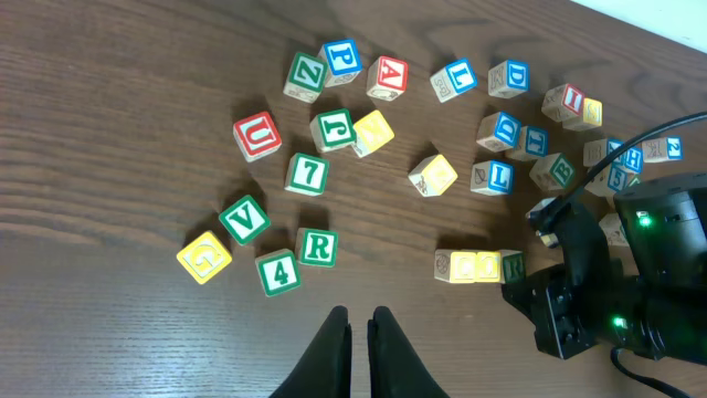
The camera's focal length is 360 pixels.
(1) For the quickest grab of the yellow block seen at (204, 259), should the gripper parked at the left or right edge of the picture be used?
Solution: left
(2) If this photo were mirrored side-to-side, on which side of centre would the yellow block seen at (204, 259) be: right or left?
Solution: right
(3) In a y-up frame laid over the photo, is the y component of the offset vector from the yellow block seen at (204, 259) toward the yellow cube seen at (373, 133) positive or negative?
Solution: positive
